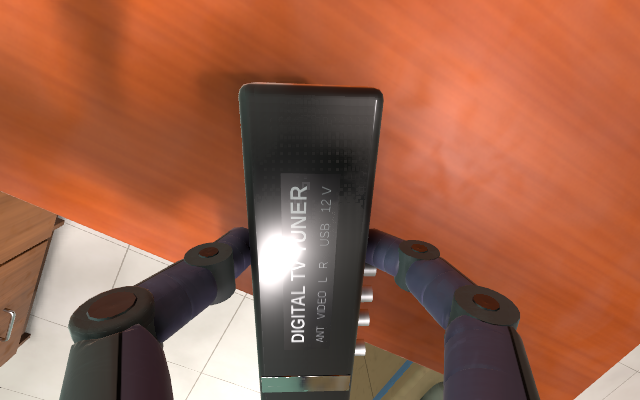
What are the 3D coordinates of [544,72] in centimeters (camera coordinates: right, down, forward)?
(12.5, -7.1, 15.9)

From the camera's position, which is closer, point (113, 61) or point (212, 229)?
point (113, 61)

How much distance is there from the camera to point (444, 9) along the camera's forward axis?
0.15 meters

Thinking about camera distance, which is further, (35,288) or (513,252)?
(35,288)

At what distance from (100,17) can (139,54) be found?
0.074 ft

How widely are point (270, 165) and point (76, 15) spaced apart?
134 millimetres

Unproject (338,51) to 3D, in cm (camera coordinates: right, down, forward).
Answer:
(1.0, -7.9, 15.1)

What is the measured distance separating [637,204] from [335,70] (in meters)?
0.22

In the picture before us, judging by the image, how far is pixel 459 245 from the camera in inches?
7.71

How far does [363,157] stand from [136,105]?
13.3cm

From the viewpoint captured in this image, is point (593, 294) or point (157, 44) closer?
point (157, 44)

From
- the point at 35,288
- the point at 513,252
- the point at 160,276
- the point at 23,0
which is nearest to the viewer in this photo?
the point at 160,276

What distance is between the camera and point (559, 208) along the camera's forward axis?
189 mm

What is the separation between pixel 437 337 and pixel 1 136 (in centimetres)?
31.2

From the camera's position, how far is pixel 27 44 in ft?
0.47

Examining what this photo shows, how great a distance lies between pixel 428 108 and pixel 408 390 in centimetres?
48.8

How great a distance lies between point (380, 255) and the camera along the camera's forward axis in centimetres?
12.1

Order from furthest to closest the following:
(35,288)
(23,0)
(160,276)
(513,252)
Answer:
(35,288)
(513,252)
(23,0)
(160,276)

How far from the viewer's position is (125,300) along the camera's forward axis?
0.08 meters

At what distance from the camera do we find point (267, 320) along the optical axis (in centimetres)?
13.2

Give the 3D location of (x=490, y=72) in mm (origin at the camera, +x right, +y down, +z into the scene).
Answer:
(94, -71, 158)

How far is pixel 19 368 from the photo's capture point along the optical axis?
1042mm

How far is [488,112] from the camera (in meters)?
0.17
